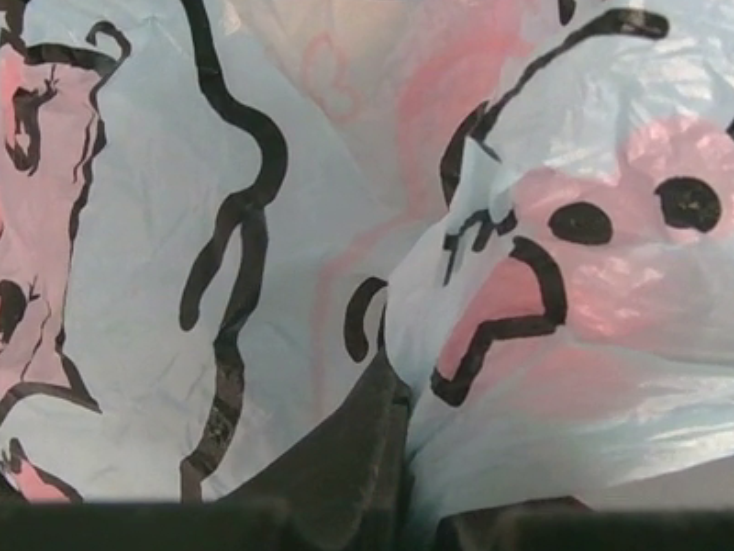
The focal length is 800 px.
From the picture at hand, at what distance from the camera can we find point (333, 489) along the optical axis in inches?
3.25

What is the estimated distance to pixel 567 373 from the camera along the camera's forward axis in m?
0.09

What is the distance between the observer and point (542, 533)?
0.03 m

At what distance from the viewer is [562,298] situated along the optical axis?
3.38 inches

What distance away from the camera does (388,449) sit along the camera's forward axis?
9.5cm

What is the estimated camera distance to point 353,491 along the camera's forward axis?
8.1 centimetres

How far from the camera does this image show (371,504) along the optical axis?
0.254 feet

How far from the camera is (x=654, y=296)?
0.09m

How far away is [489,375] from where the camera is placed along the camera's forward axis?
0.295 ft
